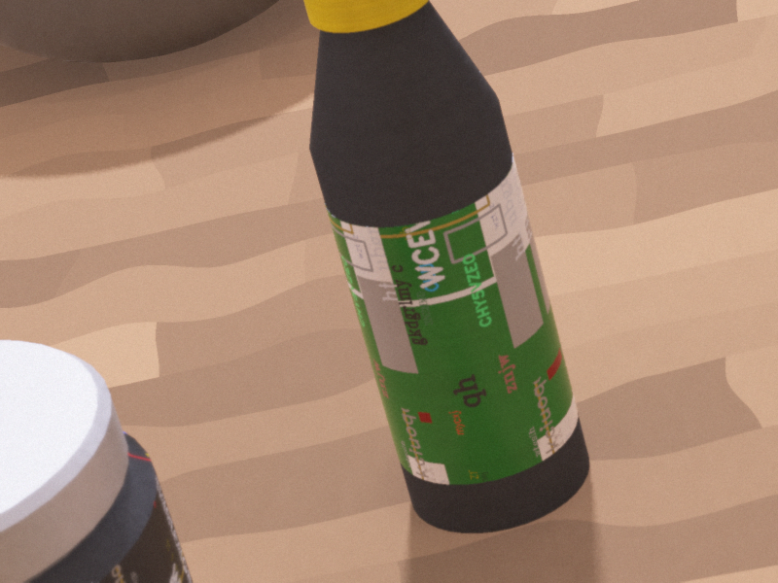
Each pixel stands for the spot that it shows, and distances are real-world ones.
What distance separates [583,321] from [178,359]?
0.121 meters

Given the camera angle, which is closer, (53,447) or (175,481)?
(53,447)

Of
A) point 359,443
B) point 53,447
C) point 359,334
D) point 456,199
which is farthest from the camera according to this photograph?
point 359,334

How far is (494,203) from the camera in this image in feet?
2.295

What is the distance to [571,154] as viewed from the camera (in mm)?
903

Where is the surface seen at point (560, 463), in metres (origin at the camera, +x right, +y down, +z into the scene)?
(0.043, 0.043, 0.735)

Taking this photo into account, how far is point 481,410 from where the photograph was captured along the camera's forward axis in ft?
2.356

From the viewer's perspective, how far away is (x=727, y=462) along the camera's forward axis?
0.737 meters

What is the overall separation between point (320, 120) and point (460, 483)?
0.100 metres

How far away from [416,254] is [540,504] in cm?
7.8

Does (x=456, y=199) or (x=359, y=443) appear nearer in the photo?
(x=456, y=199)

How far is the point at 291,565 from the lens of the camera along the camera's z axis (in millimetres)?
745

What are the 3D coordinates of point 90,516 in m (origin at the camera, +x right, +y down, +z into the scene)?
(-0.052, 0.039, 0.517)

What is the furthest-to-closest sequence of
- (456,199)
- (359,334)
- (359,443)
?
(359,334), (359,443), (456,199)

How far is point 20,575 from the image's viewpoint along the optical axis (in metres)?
0.508

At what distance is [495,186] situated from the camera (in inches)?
27.51

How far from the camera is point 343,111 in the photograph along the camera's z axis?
0.688 meters

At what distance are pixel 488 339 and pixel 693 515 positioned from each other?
0.067 meters

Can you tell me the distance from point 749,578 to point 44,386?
0.218 m

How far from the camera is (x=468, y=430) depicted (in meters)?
0.721

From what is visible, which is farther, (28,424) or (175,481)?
(175,481)

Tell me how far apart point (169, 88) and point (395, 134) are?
34.5cm

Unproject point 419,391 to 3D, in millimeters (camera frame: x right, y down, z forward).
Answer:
(7, 24, 719)
